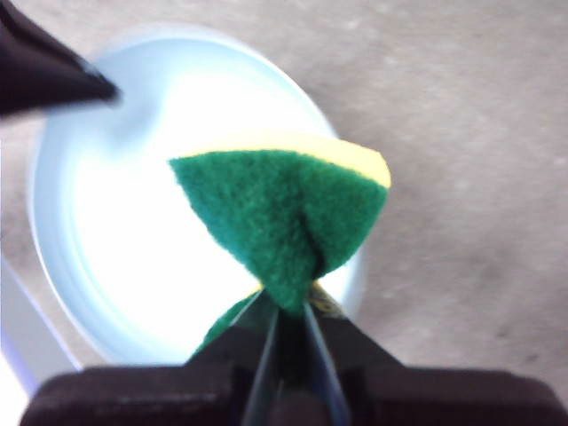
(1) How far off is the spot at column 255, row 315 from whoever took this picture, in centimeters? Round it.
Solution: 10 centimeters.
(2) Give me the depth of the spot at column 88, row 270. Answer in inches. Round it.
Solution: 10 inches.
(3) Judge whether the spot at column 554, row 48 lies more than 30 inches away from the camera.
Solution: No.
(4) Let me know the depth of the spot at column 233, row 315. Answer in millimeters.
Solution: 129 millimeters.
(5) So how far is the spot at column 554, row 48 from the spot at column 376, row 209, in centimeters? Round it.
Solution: 38 centimeters.
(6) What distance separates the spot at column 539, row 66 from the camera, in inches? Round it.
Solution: 15 inches.
